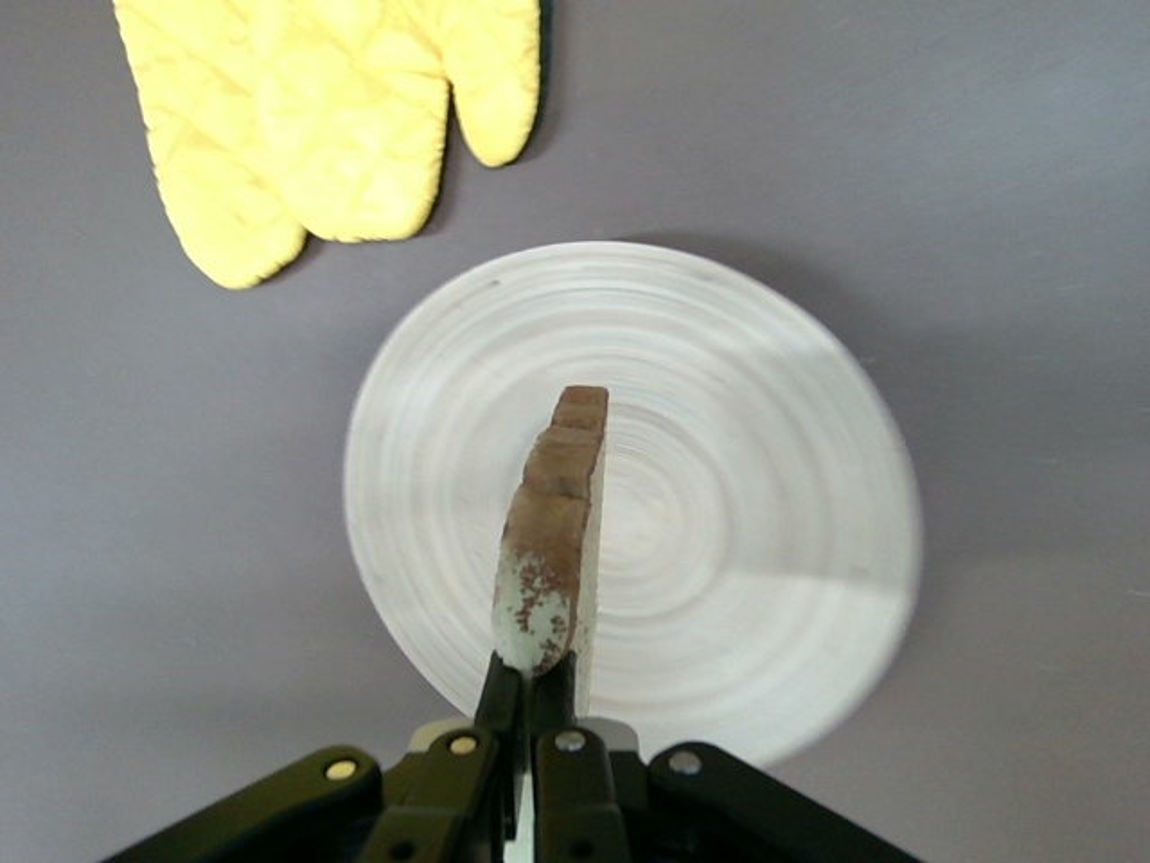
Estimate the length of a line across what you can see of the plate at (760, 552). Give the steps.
Physical span ≈ 29.8 cm
Edges: (349, 429), (916, 565)
Apparent span = √((916 − 349)² + (565 − 429)²) = 583 px
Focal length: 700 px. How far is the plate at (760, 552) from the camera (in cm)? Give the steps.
Distance = focal length × physical span ÷ apparent span = 700 × 29.8 ÷ 583 = 35.8 cm
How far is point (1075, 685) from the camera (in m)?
0.355
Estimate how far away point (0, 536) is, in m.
0.574
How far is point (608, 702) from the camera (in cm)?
41.0
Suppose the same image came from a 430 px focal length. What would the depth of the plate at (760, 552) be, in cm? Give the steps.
Distance = focal length × physical span ÷ apparent span = 430 × 29.8 ÷ 583 = 22.0 cm
